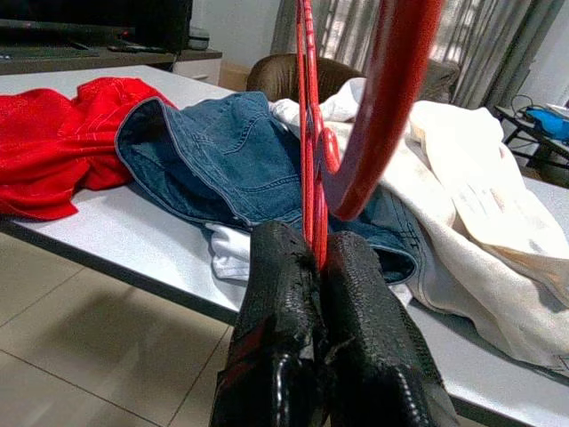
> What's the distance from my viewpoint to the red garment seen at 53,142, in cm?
33.5 centimeters
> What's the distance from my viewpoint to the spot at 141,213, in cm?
34.4 centimeters
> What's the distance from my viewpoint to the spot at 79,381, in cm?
88.0 centimeters
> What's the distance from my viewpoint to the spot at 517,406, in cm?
24.6 centimeters
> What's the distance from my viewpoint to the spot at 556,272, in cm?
24.1 centimeters
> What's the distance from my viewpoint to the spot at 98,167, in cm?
35.5 centimeters
